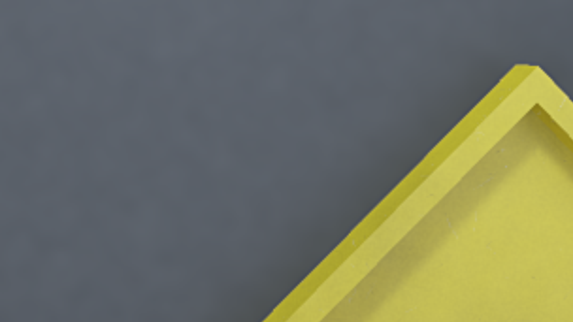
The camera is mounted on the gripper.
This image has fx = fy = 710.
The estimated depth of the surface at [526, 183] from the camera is 0.164m.
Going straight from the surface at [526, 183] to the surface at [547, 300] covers 0.028m.
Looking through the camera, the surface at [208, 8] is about 0.153m away.
